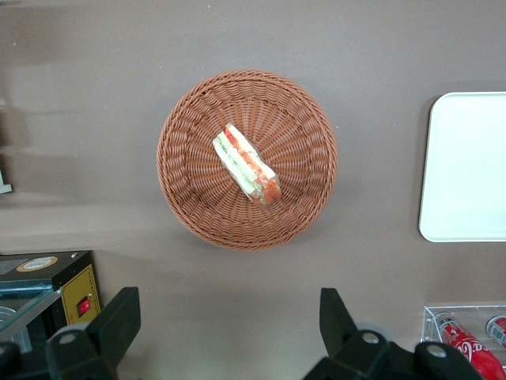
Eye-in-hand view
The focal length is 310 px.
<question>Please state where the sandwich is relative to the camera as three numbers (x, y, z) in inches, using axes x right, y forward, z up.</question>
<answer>[-0.5, 17.7, 1.7]</answer>
